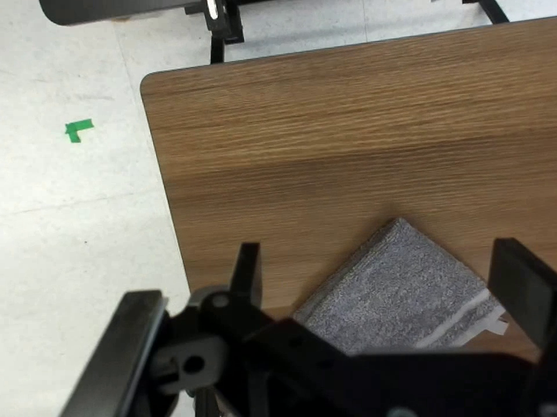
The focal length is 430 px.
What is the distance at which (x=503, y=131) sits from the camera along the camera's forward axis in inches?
16.52

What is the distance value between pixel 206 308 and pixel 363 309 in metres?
0.402

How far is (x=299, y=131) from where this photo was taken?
42.8 cm

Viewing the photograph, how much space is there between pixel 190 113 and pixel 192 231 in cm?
12.9

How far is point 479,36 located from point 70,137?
3.376ft

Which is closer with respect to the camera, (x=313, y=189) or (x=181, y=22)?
(x=313, y=189)

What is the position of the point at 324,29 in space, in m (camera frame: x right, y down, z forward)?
(0.111, -0.433, 1.023)

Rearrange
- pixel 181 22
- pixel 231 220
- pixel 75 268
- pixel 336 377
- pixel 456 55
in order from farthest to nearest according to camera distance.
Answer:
pixel 75 268 → pixel 181 22 → pixel 231 220 → pixel 456 55 → pixel 336 377

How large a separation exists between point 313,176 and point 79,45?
86.5 cm

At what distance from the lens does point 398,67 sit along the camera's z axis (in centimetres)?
40.2

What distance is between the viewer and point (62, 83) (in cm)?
108.1

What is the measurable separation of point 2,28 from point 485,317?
3.884ft

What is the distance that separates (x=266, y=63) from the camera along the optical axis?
0.408 metres

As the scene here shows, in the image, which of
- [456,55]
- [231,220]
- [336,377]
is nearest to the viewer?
[336,377]

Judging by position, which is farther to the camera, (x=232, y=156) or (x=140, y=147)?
(x=140, y=147)

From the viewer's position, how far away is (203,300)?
11.7 centimetres

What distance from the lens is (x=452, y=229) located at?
1.524 ft

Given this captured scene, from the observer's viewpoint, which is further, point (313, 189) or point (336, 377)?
point (313, 189)

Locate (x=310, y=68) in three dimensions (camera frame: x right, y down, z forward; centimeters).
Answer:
(3.1, -13.4, 40.6)

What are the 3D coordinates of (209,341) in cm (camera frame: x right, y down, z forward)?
(-1.7, 3.4, 10.9)

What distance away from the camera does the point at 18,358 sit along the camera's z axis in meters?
1.368

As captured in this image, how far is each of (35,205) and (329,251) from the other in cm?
100.8

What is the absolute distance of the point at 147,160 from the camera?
113.6 cm
